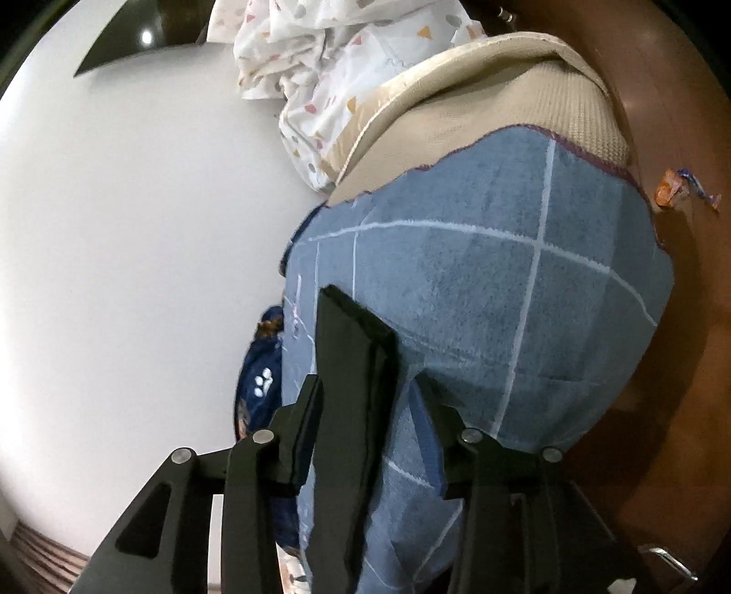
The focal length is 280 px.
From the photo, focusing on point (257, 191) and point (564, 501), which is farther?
point (257, 191)

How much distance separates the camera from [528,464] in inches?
2.42

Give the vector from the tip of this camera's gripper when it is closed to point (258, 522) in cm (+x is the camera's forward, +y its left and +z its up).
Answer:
(-8.5, 2.4, -0.9)

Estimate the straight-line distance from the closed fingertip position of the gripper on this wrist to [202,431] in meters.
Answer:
0.737

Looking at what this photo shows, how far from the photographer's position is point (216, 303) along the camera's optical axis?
63.4 cm

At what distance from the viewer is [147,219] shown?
548 millimetres

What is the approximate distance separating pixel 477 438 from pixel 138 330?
0.792 metres

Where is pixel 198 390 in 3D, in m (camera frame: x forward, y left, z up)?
(0.623, 0.440, -0.213)

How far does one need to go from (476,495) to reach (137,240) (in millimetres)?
826

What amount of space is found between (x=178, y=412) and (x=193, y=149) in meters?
0.722

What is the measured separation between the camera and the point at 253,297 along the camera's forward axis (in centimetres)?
66.6

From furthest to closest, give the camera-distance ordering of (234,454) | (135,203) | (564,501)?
1. (135,203)
2. (234,454)
3. (564,501)

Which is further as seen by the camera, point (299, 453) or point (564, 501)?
point (299, 453)

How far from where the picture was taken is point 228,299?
64.5 centimetres

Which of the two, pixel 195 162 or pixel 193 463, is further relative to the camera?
pixel 195 162

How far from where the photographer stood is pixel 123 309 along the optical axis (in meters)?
0.536

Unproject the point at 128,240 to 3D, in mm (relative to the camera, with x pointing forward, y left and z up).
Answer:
(531, 629, 182)

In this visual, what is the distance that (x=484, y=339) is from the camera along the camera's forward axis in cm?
9.5

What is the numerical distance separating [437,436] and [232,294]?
0.675 m

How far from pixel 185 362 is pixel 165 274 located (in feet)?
0.758

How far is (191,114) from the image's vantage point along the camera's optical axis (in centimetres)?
55.4

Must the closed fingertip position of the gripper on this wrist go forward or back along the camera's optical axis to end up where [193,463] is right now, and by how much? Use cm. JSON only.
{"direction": "back", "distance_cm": 6.9}

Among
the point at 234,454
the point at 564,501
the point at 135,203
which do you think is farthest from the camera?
the point at 135,203

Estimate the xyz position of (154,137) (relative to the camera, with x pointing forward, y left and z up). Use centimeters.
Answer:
(52.4, 61.2, 49.6)

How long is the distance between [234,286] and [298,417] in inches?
25.45

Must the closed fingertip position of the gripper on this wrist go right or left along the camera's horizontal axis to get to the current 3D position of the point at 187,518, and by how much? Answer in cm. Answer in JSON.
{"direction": "left", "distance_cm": 4.4}

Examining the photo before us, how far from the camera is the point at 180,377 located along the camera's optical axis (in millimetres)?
605
